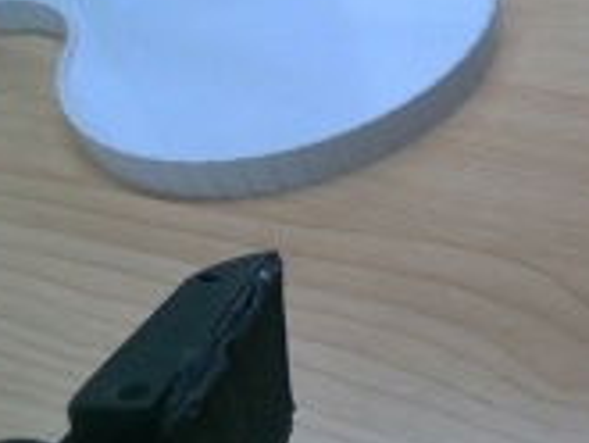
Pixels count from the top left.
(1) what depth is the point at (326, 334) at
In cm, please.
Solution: 21.7
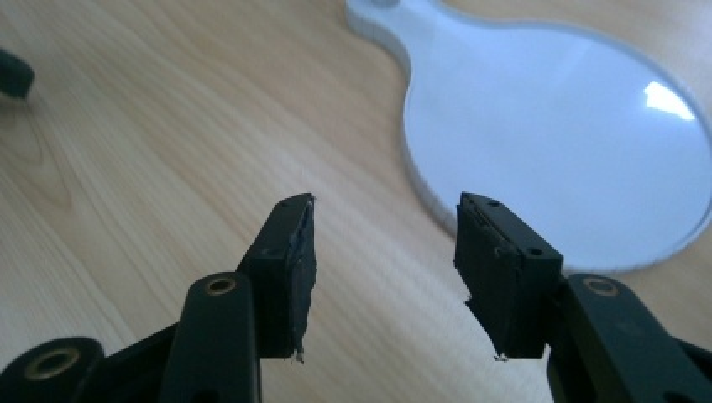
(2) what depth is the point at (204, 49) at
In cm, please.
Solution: 25.6
